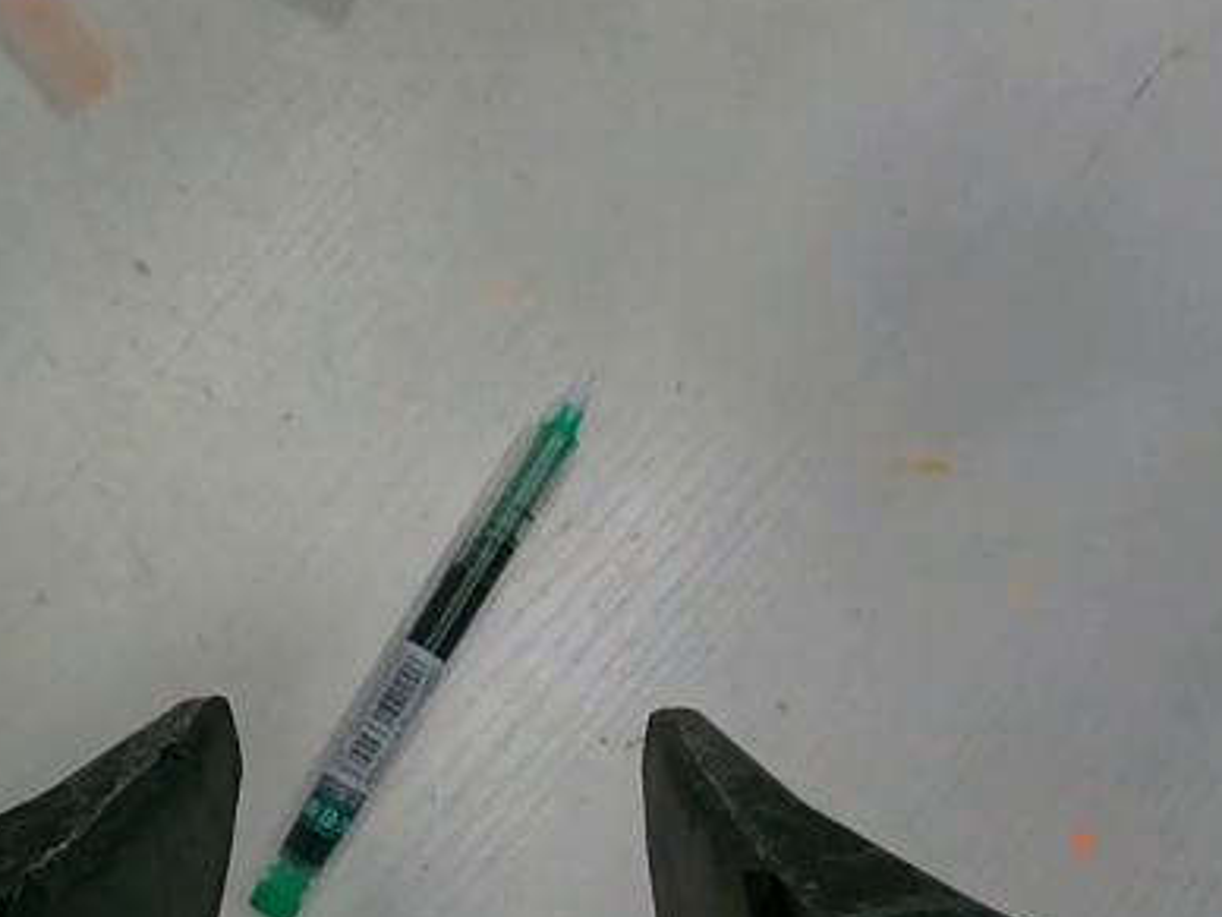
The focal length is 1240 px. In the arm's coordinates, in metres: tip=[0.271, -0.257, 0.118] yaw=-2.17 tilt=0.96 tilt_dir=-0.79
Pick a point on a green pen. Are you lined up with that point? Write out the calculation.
Green pen: pixel (388, 707)
Spot straight below the gripper: (328, 705)
Error right in the image ≈ 0.011 m
Error up in the image ≈ -0.001 m
Image right, in the arm's axes = (cos(yaw), sin(yaw)) = (cos(-2.17), sin(-2.17)) = (-0.564, -0.826)
Image up, in the arm's axes = (-sin(yaw), cos(yaw)) = (0.826, -0.564)
Move = error right × image right + error up × image up = 0.011 × (-0.564, -0.826) + (-0.001) × (0.826, -0.564) = (-0.007, -0.009) m
New position = tip + move = (0.271, -0.257) + (-0.007, -0.009) = (0.264, -0.266) m
Length of the move = √((-0.007)² + (-0.009)²) = 0.011 m
Lined up (within 0.02 m)? 0.011 < 0.02, so yes
